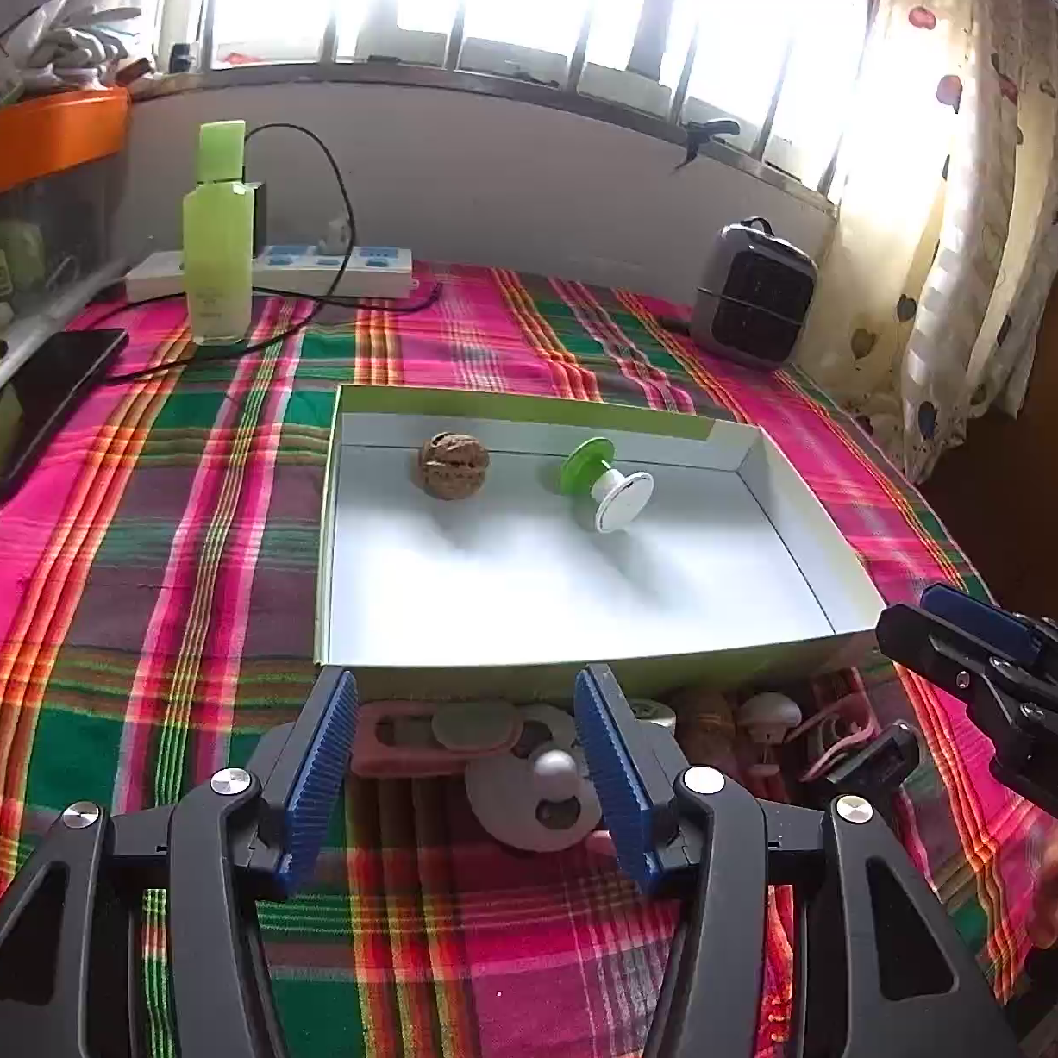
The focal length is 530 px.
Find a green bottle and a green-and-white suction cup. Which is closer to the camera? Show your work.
Green bottle: at (217, 210), depth ≈ 25.2 cm
Green-and-white suction cup: at (620, 495), depth ≈ 21.7 cm
Depths: 21.7 < 25.2
Answer: green-and-white suction cup
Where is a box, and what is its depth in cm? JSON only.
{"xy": [735, 580], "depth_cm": 23.1}
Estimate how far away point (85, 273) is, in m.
0.410
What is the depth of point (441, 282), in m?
0.447
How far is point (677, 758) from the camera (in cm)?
8.4
